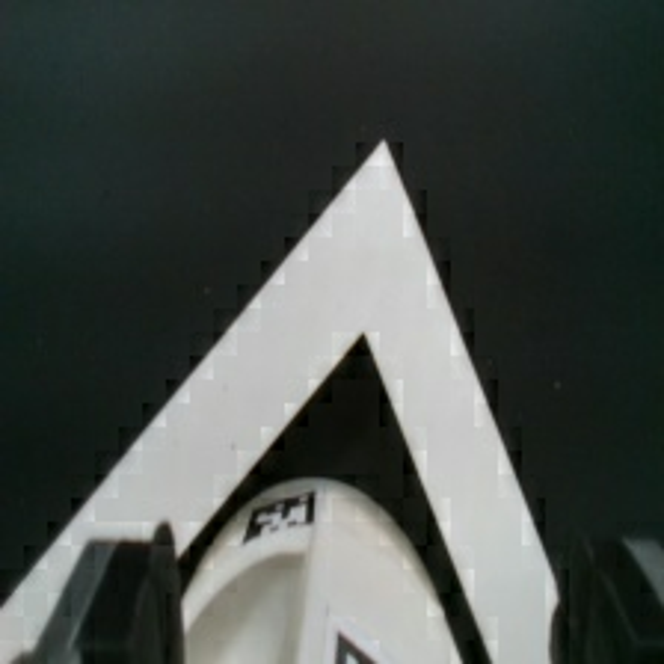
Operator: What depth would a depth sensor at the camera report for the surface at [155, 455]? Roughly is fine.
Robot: Approx. 12 centimeters.
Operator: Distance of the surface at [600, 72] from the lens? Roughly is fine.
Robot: Approx. 15 centimeters.
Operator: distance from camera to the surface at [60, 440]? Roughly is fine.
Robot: Approx. 15 centimeters.
